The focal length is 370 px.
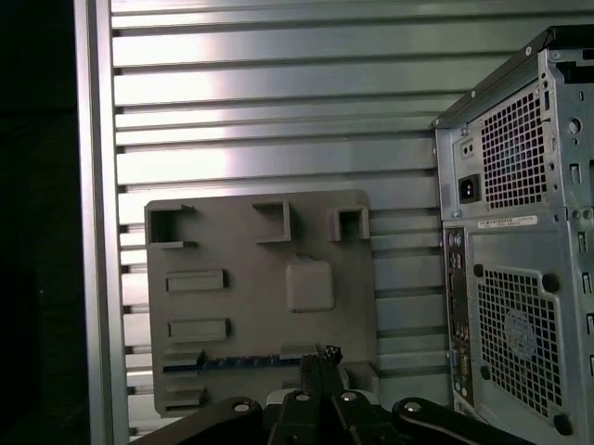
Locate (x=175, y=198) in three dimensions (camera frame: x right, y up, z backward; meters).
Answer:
(-0.118, 0.027, -0.358)

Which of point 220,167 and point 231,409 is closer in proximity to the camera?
point 231,409

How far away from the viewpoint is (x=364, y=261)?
360 millimetres

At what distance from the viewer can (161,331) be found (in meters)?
0.350

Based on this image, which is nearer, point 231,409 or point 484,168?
point 231,409

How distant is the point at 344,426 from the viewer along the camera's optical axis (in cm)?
9.6

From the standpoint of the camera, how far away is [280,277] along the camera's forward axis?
35.6cm

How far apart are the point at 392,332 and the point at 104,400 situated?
0.289m

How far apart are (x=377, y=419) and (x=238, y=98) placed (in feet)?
1.103

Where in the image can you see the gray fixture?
(241, 305)

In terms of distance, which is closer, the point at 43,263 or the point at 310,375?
the point at 310,375

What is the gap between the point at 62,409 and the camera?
113.6 cm

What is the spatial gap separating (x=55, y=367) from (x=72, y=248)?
1.236 ft

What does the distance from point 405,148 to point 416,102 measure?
50 mm

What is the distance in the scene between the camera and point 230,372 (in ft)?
1.152

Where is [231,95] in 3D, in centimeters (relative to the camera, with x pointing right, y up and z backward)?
(-6.6, 13.2, -36.9)

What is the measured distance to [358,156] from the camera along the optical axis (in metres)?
0.370

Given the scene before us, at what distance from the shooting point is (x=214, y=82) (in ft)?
1.211
